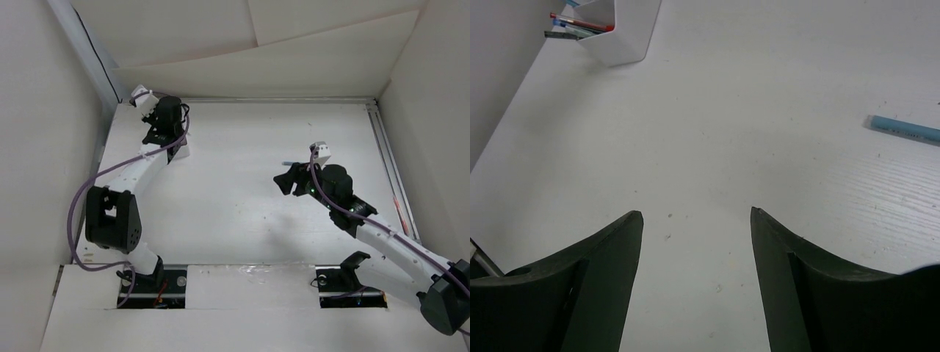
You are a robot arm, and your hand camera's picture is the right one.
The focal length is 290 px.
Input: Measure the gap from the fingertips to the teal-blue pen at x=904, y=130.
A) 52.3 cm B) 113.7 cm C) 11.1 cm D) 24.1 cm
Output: D
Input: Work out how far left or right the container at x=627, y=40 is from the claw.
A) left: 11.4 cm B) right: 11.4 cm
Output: A
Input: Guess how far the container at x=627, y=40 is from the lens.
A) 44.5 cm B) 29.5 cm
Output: A
